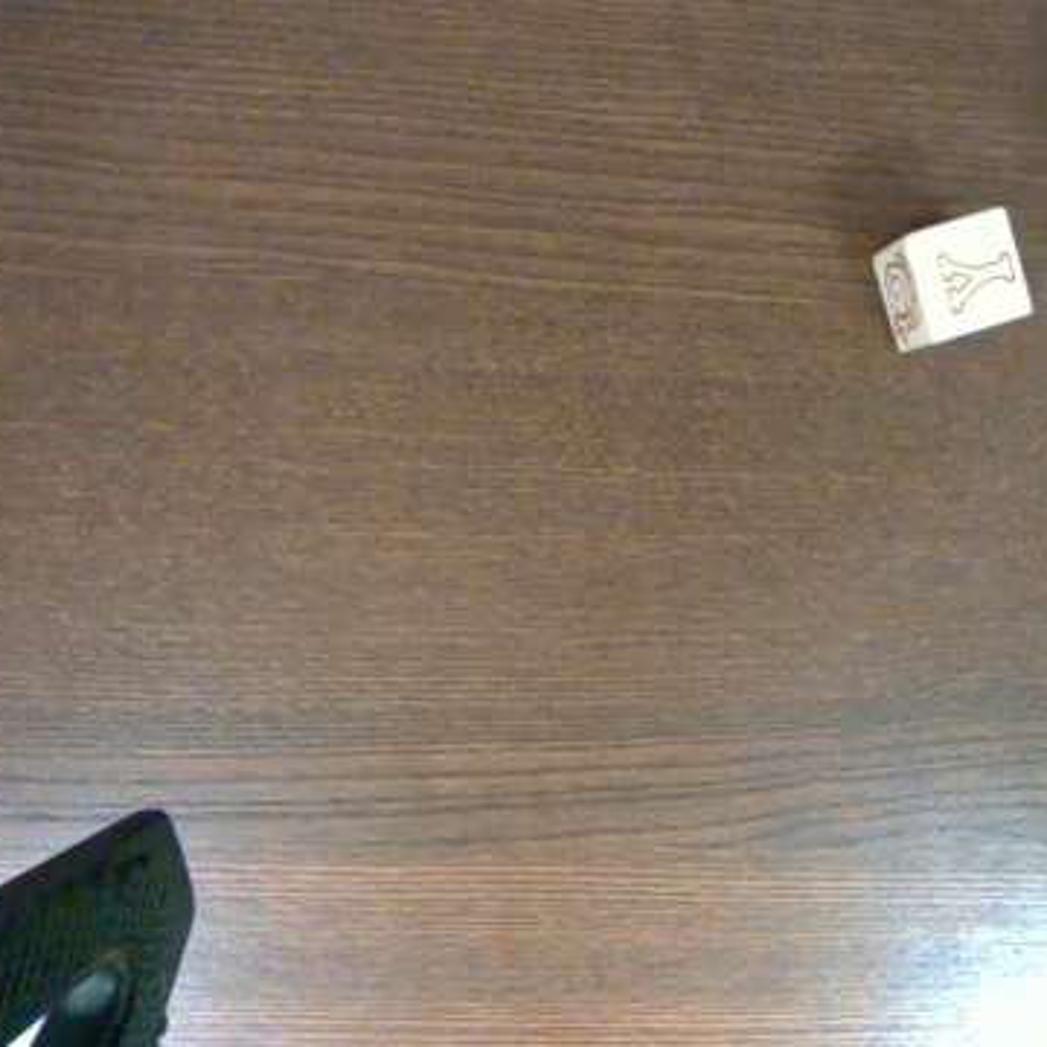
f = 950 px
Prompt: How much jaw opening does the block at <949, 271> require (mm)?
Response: 37 millimeters

